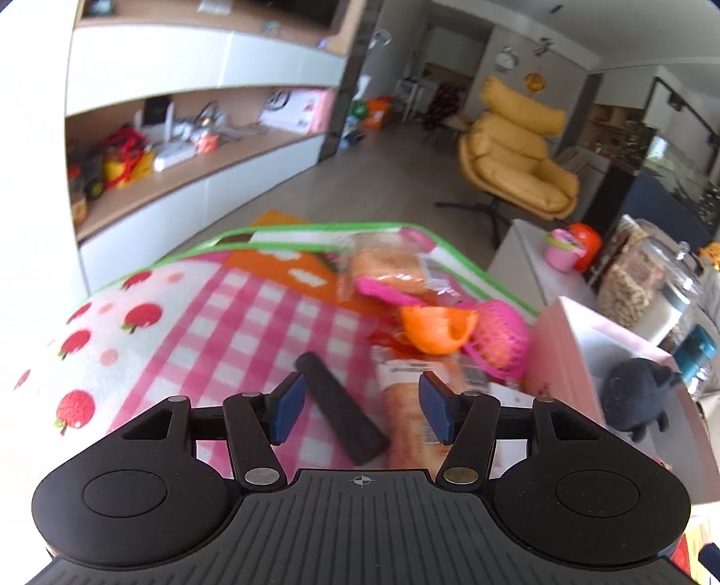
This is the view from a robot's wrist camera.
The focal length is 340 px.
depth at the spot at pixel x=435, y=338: 212 millimetres
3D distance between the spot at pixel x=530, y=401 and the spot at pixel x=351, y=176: 2062 millimetres
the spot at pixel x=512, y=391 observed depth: 222 millimetres
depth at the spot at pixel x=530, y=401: 217 millimetres
